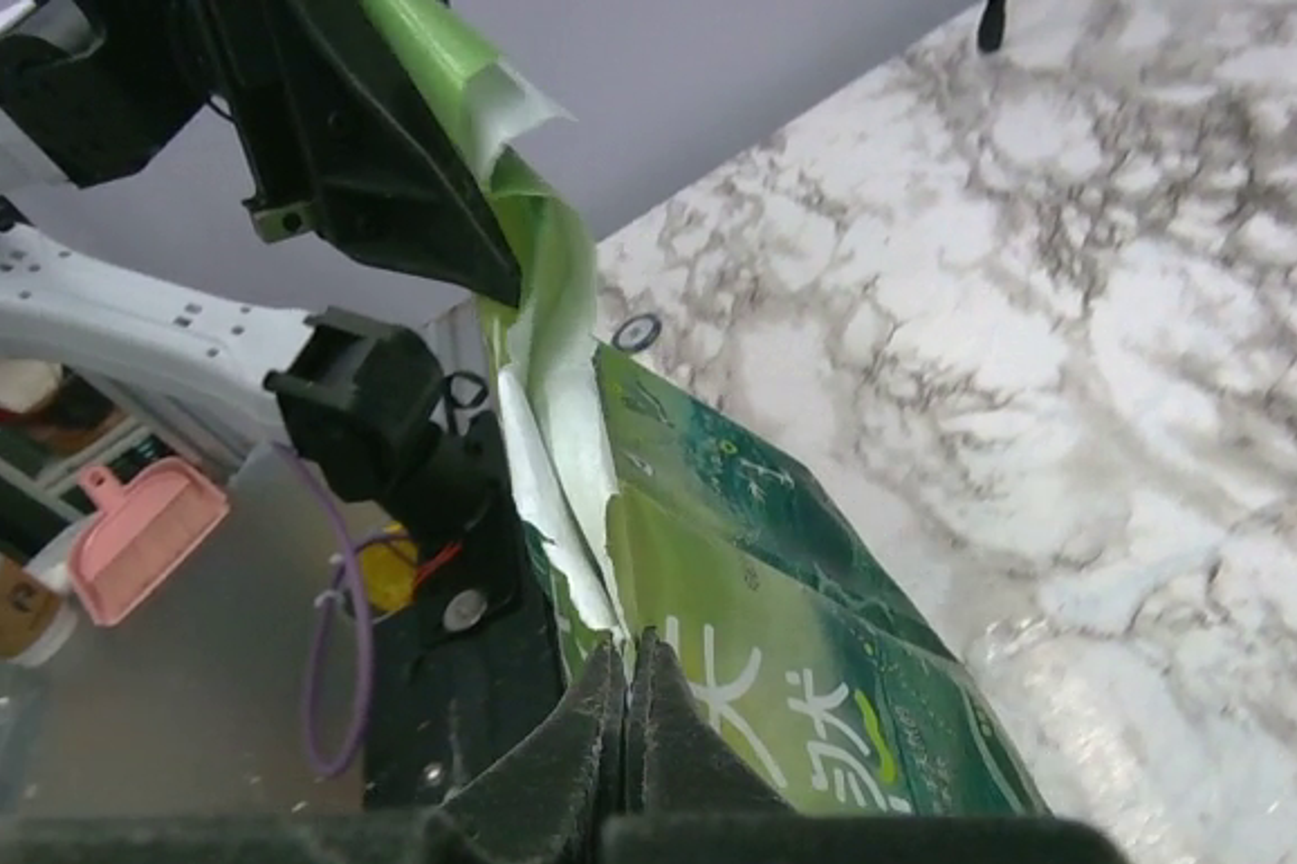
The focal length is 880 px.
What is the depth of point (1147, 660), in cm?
32.0
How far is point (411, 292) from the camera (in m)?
0.777
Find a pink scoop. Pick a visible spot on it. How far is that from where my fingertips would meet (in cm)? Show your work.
Where the fingertips would meet: pixel (638, 660), depth: about 14.9 cm
Pink scoop: pixel (142, 532), depth: about 76.9 cm
Ahead = object depth - fingertip depth = 76.9 - 14.9 = 62.0 cm
Right of the fingertips: about -46.3 cm
Down from the fingertips: about -2.9 cm
Total distance = sqrt(ahead^2 + right^2 + down^2) = sqrt(62.0^2 + (-46.3)^2 + (-2.9)^2) = 77.4 cm
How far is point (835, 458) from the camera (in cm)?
45.8
